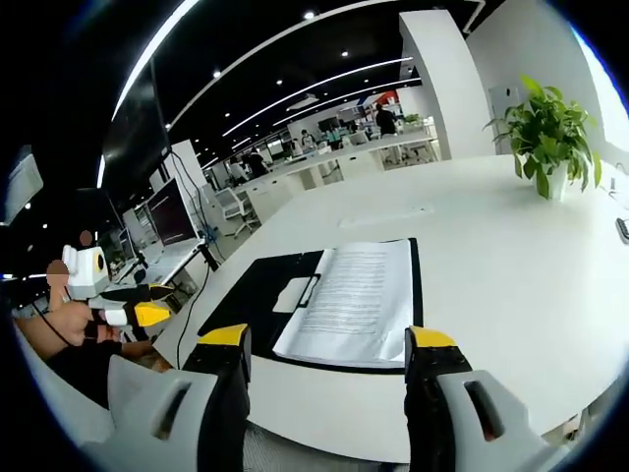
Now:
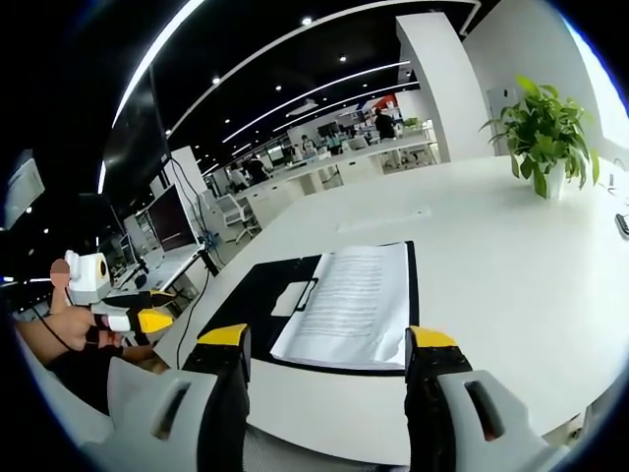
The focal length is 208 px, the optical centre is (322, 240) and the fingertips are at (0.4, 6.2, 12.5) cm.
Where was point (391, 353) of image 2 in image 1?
[396, 351]
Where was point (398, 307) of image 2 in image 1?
[402, 305]
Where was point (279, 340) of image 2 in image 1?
[282, 337]
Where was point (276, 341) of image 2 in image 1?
[279, 338]
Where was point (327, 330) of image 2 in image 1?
[331, 328]
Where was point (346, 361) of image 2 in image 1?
[350, 359]
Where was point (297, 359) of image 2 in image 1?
[300, 356]
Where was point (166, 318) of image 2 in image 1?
[163, 311]
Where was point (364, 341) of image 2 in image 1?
[368, 339]
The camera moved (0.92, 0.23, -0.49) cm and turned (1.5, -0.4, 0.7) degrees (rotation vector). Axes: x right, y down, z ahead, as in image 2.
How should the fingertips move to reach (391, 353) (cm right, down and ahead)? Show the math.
Same point in image 1: (396, 351)
Lens distortion: too large to triangulate
Estimated depth ≈ 23.3 cm
Right of the camera ≈ 9.0 cm
Down from the camera ≈ 14.8 cm
Offset = (right, down, depth) - fingertips = (9.0, 14.8, 23.3) - (0.4, 6.2, 12.5) = (8.6, 8.6, 10.8) cm
Between the fingers? no
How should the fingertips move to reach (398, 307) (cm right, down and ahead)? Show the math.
Same point in image 1: (402, 305)
Lens distortion: small
Corrected for the turn = (402, 305) rotated by (-1.5, 0.4, -0.7) degrees = (405, 310)
Parallax in x = 405 - 398 = 7 px, too small to triangulate
Estimated depth ≈ 29.9 cm
Right of the camera ≈ 11.9 cm
Down from the camera ≈ 10.5 cm
Offset = (right, down, depth) - fingertips = (11.9, 10.5, 29.9) - (0.4, 6.2, 12.5) = (11.5, 4.3, 17.4) cm
Between the fingers? no
